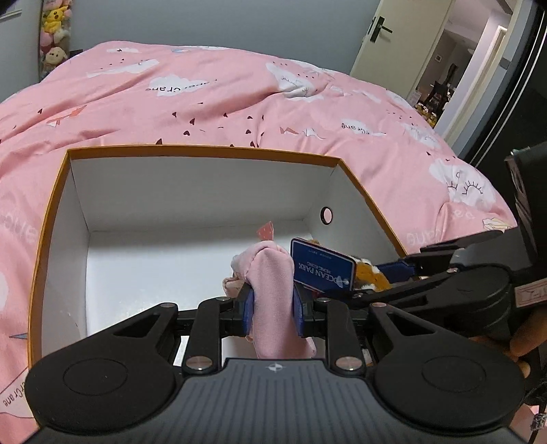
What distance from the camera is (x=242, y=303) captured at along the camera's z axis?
0.112m

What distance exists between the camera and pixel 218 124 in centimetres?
42.3

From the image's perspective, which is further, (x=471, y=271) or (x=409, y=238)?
(x=409, y=238)

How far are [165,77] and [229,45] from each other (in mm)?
1392

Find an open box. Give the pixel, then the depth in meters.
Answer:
(204, 152), 0.217 meters

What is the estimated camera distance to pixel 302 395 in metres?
0.050

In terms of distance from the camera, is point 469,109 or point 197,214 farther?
point 469,109

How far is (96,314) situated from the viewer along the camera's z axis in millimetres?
188

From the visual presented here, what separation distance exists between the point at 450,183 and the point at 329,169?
0.341 metres

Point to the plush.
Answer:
(370,273)

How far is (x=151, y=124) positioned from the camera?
0.328 meters

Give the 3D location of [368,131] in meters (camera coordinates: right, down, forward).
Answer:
(0.272, -0.280, 0.671)

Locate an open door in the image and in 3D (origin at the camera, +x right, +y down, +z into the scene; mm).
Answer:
[386,37], at (935, -1590, 1529)

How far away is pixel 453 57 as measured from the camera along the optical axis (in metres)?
3.218

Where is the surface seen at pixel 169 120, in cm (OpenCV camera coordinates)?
(-16.3, -16.7, 34.9)

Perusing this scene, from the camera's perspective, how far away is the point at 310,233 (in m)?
0.350

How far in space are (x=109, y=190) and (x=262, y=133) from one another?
306mm

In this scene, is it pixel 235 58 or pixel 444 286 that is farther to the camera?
pixel 235 58

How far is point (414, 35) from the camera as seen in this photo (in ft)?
4.960

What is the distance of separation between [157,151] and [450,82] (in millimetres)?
5527

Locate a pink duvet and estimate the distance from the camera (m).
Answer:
(222, 102), 0.453 m
